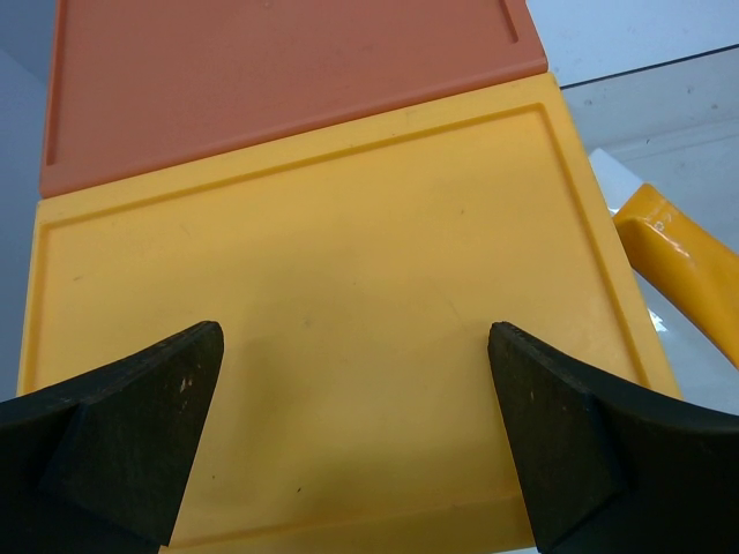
**Question:** What's the along-axis gap between the gripper tips and the yellow box at (355, 253)?
**Answer:** About 3.6 cm.

